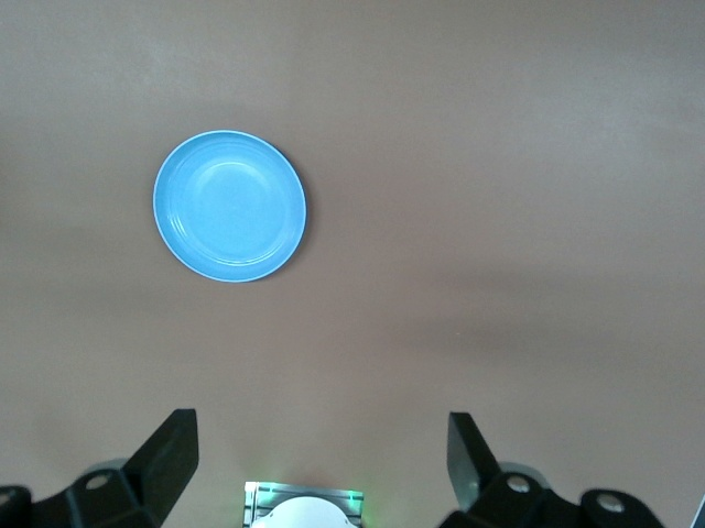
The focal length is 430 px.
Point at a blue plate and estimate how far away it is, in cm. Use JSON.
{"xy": [228, 193], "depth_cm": 56.6}
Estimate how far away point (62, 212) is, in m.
0.573
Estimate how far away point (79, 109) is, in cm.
54.0
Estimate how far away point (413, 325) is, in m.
0.619
